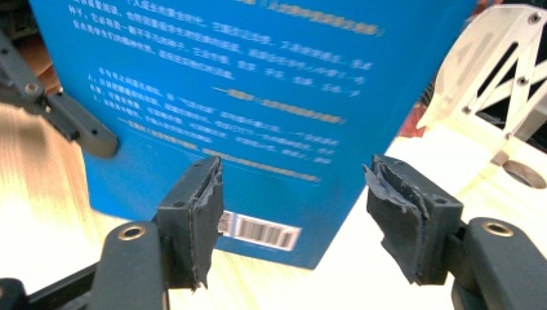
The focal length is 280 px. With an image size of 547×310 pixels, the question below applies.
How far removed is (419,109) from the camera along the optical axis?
33.8 centimetres

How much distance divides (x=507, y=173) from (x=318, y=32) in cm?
35.1

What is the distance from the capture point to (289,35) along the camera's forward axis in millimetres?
109

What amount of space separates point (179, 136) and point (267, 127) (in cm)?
4.9

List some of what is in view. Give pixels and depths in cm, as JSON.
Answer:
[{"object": "bookend", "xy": [496, 78], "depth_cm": 31.2}]

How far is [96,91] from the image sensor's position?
0.14m

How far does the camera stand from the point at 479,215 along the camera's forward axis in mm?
270

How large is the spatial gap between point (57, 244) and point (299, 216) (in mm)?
162

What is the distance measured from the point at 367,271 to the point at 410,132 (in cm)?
21.0

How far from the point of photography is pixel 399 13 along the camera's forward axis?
0.10 metres

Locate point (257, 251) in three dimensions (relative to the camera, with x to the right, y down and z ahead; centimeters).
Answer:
(-1.0, 6.5, 19.2)

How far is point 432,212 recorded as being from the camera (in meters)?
0.07

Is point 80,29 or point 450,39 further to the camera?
point 80,29

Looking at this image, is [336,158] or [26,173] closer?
[336,158]

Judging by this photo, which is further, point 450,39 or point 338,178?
point 338,178

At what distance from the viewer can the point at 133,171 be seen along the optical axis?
0.17m

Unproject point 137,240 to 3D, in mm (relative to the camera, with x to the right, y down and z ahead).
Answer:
(-30, 19, 61)

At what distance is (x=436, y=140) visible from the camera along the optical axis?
13.99 inches
